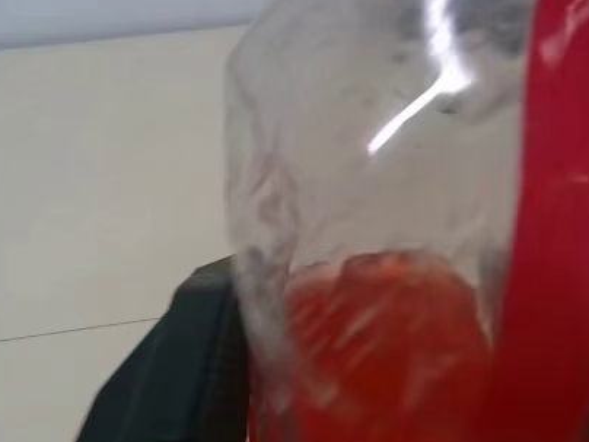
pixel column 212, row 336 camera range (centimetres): 7
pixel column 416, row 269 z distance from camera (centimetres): 9
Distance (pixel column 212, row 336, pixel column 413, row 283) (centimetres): 3
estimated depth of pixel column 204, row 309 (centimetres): 7
